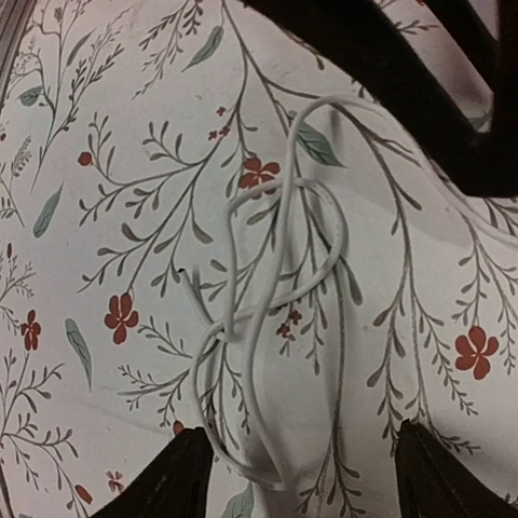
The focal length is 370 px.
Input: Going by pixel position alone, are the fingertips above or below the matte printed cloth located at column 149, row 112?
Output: below
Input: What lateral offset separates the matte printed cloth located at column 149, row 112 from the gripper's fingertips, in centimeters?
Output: left by 6.4 centimeters
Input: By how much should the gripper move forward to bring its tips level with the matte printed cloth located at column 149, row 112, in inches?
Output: 3.6 inches
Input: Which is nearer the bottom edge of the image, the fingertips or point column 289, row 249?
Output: the fingertips
